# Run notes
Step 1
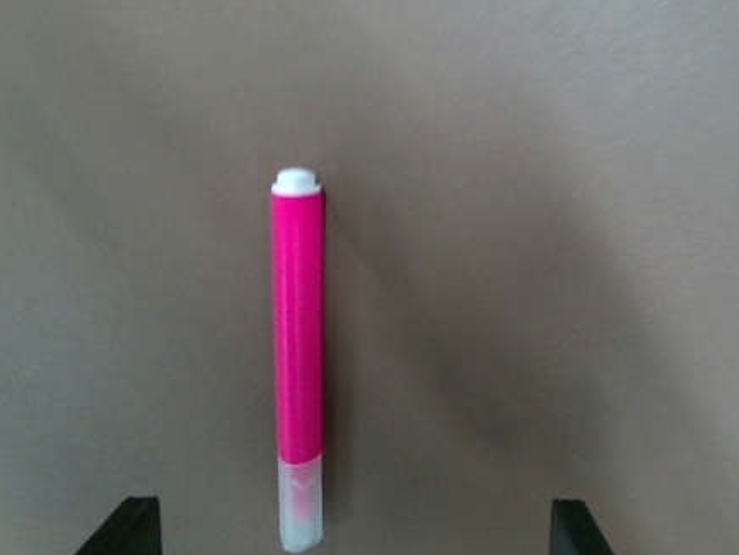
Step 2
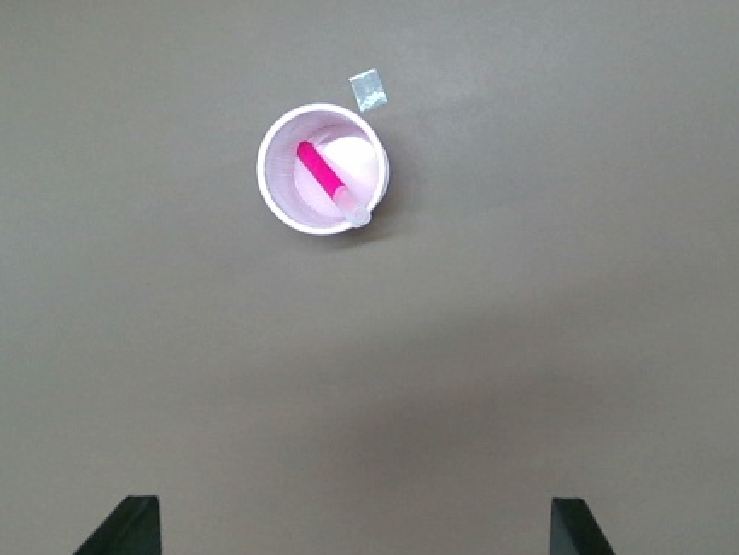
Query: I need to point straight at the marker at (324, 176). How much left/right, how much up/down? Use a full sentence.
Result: The lateral and vertical move bringing the gripper in line with the marker at (324, 176) is 4.8 centimetres left and 9.8 centimetres up.
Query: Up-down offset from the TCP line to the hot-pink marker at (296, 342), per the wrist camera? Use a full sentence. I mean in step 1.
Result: In the tool frame, the up-or-down offset from the tool line to the hot-pink marker at (296, 342) is 3.2 centimetres up.
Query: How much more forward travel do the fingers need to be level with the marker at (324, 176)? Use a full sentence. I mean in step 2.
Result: The remaining forward travel before the fingers are even with the marker at (324, 176) is 35.6 centimetres.
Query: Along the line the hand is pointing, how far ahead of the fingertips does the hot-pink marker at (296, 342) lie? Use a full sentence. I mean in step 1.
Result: Only counting the approach direction, the hot-pink marker at (296, 342) is forward of the fingertip plane by 5.3 centimetres.
